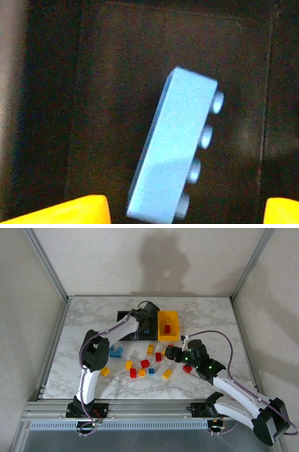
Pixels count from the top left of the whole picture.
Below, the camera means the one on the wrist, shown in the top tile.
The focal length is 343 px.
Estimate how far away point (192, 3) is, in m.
0.18
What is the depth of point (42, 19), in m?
0.11
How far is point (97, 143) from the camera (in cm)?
16.8
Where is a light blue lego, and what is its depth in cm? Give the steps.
Pixel: (173, 148)
Edge pixels: (150, 222), (199, 74)
Apparent span = √((199 − 150)² + (222 − 74)²) = 156 px
Real span ≈ 6.5 cm
Distance from the camera = focal length × real span ÷ apparent span = 343 × 6.5 ÷ 156 = 14.3 cm
